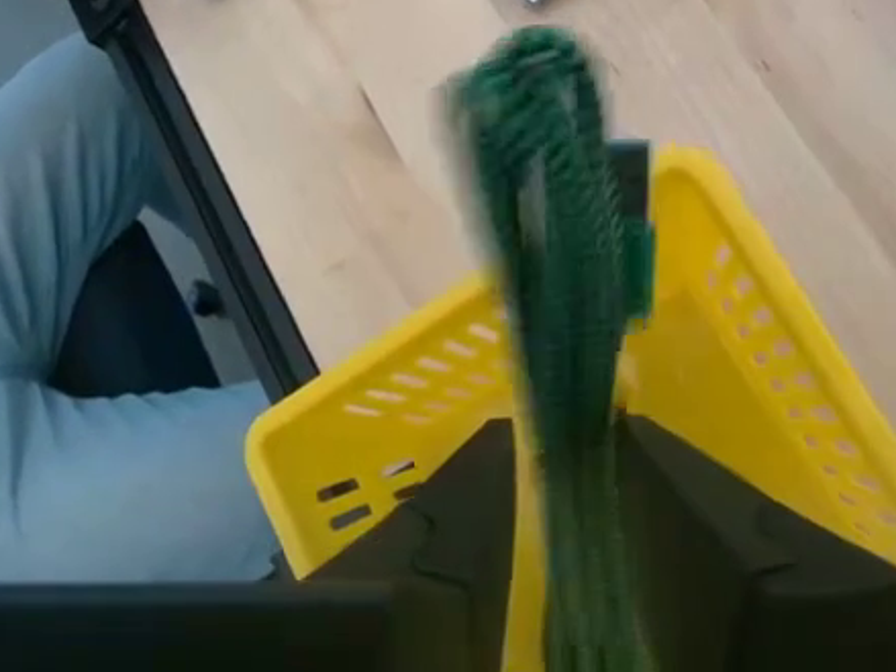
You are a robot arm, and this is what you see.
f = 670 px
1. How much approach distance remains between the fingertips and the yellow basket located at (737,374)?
About 0.054m, forward only.
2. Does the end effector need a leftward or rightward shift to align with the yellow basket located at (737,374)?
Right, that's it.
